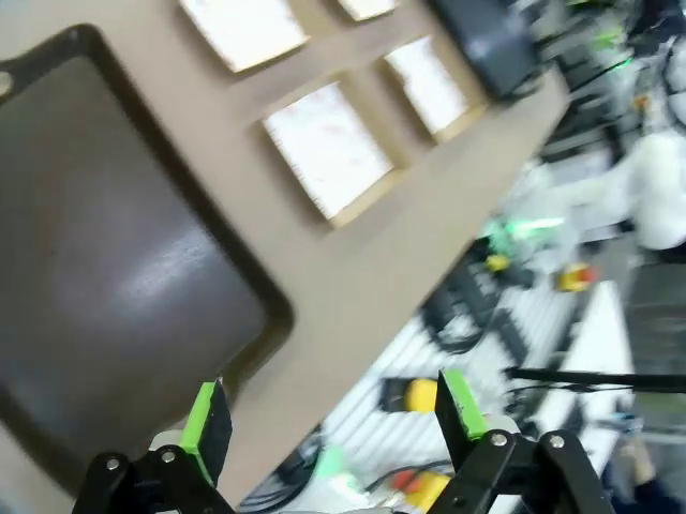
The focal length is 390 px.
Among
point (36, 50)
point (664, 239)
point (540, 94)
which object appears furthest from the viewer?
point (540, 94)

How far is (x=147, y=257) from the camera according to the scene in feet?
1.062

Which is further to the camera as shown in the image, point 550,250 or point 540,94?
point 550,250

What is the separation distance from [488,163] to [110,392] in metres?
0.595

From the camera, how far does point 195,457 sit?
0.307 feet

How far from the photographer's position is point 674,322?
2.504 meters

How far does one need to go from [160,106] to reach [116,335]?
0.742ft

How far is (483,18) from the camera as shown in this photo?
2.031 ft

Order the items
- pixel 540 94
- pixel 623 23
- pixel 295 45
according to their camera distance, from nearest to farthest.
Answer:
pixel 295 45, pixel 540 94, pixel 623 23

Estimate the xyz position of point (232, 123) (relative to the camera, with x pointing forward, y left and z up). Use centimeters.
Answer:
(37.7, 11.5, 14.4)

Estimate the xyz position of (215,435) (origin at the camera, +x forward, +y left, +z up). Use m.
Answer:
(0.112, 0.041, -0.056)

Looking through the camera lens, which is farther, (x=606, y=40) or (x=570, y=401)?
(x=606, y=40)

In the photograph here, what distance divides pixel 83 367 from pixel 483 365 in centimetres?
72.5

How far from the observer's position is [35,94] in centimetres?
27.0

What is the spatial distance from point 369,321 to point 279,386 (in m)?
0.129

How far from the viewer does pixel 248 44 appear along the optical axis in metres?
0.389

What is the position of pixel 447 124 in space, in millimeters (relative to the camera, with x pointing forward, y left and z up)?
(533, -155, 202)

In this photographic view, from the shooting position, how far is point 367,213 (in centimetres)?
45.6

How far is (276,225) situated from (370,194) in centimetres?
12.1

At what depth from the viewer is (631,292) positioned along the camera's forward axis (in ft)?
9.820

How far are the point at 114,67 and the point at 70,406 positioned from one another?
0.317 metres

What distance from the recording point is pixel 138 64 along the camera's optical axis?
12.91 inches

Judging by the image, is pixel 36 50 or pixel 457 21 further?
pixel 457 21
